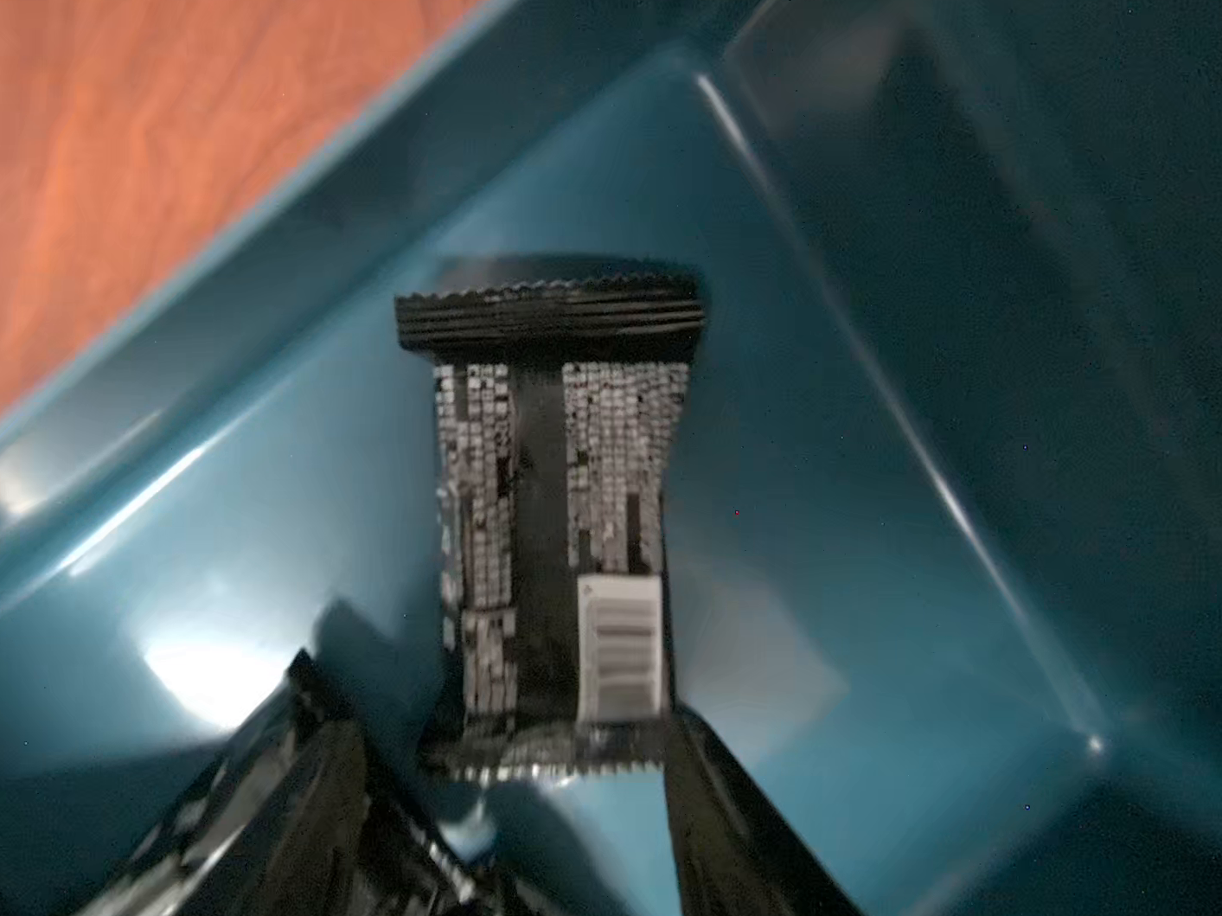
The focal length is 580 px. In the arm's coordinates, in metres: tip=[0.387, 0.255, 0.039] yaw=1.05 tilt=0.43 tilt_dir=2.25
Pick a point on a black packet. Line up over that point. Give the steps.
Black packet: pixel (559, 359)
Spot straight below the gripper: (516, 718)
Error right in the image ≈ 0.007 m
Error up in the image ≈ 0.062 m
Image right, in the arm's axes = (cos(yaw), sin(yaw)) = (cos(1.05), sin(1.05)) = (0.498, 0.867)
Image up, in the arm's axes = (-sin(yaw), cos(yaw)) = (-0.867, 0.498)
Move = error right · image right + error up · image up = 0.007 · (0.498, 0.867) + 0.062 · (-0.867, 0.498) = (-0.050, 0.037) m
Target = tip + move = (0.387, 0.255) + (-0.050, 0.037) = (0.337, 0.292) m
Length of the move = √((-0.050)² + 0.037²) = 0.062 m
Lined up already (within 0.02 m)? 0.062 ≥ 0.02, so no
